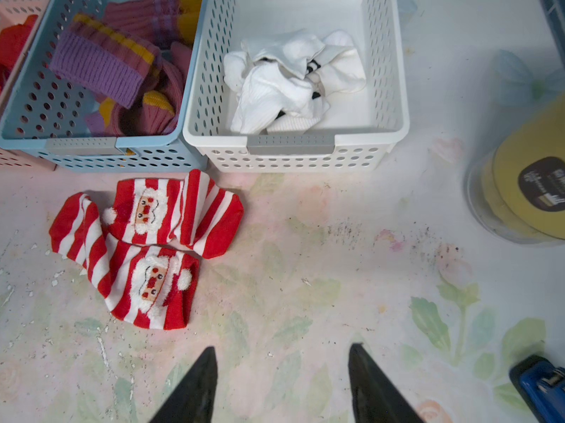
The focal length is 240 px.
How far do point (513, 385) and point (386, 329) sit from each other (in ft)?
0.386

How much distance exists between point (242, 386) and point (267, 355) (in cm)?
3.7

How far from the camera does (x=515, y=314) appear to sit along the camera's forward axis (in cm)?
24.1

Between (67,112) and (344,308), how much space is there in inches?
16.94

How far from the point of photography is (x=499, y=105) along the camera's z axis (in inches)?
12.30

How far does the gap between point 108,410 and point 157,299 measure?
11.9 cm

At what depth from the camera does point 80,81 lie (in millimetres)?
251

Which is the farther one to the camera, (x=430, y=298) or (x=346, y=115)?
(x=346, y=115)

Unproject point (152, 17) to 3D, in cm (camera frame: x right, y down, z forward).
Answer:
(-18.3, -25.3, 33.7)

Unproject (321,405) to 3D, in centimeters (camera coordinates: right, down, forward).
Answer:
(3.8, 17.8, 22.9)

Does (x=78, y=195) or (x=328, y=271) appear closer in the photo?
(x=328, y=271)

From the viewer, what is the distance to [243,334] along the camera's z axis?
25.3 centimetres

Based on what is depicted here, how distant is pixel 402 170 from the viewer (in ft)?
0.974

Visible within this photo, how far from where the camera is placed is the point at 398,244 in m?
0.271

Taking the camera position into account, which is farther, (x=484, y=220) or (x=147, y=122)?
(x=147, y=122)

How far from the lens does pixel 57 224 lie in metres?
0.302

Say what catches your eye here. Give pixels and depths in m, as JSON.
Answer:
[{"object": "blue basket", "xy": [81, 146], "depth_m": 0.239}]

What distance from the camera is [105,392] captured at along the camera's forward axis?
0.247 m
